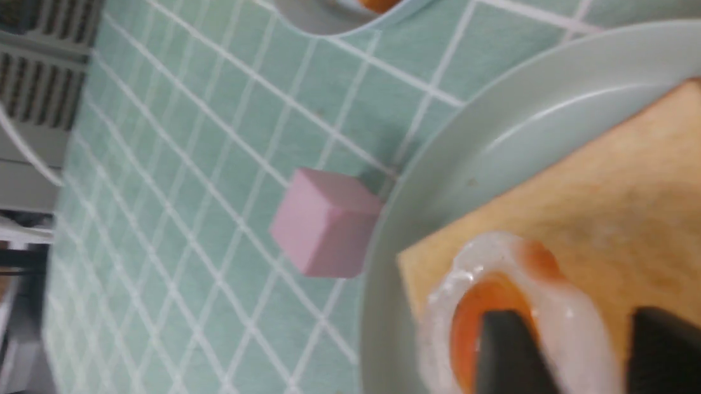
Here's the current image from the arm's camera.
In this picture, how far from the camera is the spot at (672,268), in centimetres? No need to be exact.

Roughly 15cm.

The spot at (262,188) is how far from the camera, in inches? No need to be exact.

Around 14in.

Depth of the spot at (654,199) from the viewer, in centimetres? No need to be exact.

I'd estimate 16cm.

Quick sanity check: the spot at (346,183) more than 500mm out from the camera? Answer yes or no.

No.

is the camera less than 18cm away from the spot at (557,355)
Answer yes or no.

Yes.

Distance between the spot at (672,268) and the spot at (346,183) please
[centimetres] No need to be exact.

About 14cm, straight-line.

